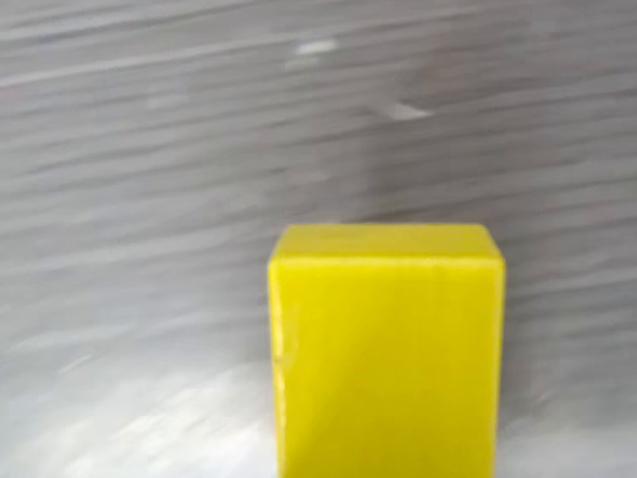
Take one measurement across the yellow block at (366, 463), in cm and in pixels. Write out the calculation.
Actual size ≈ 2.8 cm
Edge pixels: (280, 463), (493, 463)
Apparent size = 493 - 280 = 213 px
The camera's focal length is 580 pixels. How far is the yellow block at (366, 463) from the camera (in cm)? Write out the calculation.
Depth = focal length · actual size / apparent size = 580 · 2.8 / 213 = 7.6 cm
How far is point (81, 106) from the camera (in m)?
0.099
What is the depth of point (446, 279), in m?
0.070
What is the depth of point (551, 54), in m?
0.096
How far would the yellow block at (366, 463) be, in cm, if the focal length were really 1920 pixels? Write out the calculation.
Depth = focal length · actual size / apparent size = 1920 · 2.8 / 213 = 25.2 cm
